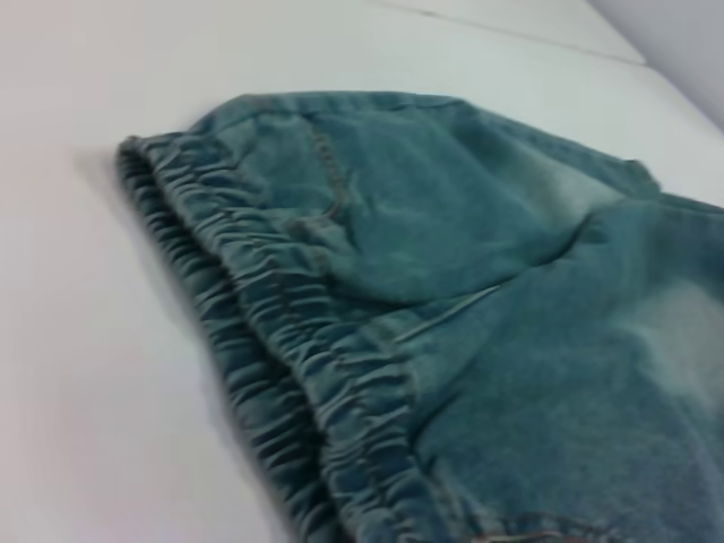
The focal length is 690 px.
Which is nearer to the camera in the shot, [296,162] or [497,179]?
[296,162]

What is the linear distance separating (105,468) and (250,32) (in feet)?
0.989

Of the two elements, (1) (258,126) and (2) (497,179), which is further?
(2) (497,179)

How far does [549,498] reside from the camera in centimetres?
27.5

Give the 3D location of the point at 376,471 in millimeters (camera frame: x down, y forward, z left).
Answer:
(66, 234, -7)

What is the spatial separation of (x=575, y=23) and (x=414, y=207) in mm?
620

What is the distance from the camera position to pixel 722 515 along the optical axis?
0.321 m

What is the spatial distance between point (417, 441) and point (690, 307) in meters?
0.289

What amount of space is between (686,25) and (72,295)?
92.1 cm

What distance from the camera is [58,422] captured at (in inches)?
8.08

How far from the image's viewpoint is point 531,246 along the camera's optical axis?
396mm

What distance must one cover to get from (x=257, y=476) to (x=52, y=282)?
96mm

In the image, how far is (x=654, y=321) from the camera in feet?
1.396

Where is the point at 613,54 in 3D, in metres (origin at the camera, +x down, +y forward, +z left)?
(-0.272, 0.860, -0.320)

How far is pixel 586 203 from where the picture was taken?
443 millimetres

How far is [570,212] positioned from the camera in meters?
0.435

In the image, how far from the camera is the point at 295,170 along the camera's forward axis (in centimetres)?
33.7

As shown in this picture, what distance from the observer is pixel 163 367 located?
0.773 ft

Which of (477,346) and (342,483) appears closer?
(342,483)

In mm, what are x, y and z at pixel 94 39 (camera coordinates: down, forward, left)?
(-115, 339, 126)

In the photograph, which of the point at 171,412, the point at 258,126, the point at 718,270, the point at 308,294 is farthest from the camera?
the point at 718,270

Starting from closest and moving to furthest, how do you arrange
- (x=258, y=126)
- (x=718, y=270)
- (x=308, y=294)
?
(x=308, y=294) → (x=258, y=126) → (x=718, y=270)

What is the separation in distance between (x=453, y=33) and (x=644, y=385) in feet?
1.219
